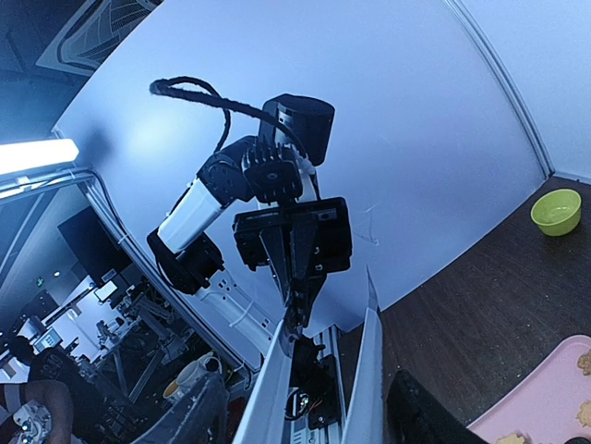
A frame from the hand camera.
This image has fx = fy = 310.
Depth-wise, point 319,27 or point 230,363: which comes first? Point 319,27
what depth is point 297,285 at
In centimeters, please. About 22.5 cm
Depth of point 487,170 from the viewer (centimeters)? About 67.5 cm
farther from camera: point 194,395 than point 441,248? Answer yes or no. No
